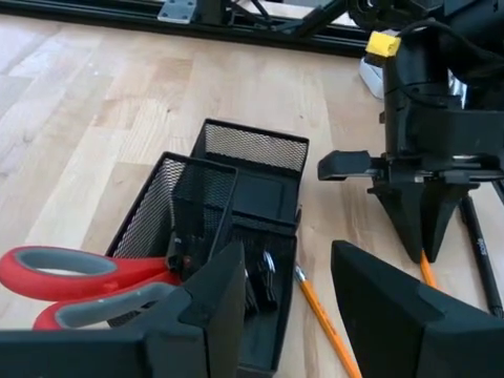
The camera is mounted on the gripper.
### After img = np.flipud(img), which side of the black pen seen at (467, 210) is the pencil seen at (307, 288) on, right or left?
Left

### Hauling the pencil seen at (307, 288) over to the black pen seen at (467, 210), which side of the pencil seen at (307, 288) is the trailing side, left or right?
Left

